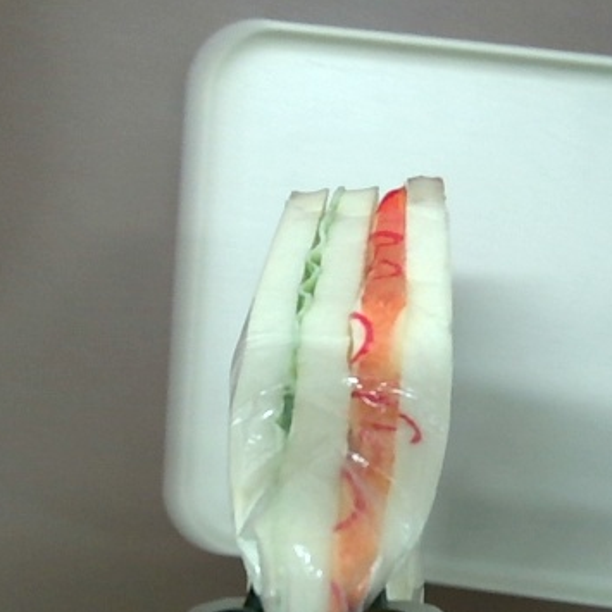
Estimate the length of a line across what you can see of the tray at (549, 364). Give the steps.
Physical size ≈ 27.2 cm
Endpoints: (525, 594), (582, 56)
Size in the image = √((582 − 525)² + (594 − 56)²) = 541 px
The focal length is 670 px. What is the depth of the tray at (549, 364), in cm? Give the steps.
Distance = focal length × physical size ÷ size in the image = 670 × 27.2 ÷ 541 = 33.7 cm
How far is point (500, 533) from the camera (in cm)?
35.4
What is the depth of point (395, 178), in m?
0.323
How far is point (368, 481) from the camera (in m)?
0.134
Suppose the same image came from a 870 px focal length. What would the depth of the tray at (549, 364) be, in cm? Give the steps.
Distance = focal length × physical size ÷ size in the image = 870 × 27.2 ÷ 541 = 43.7 cm
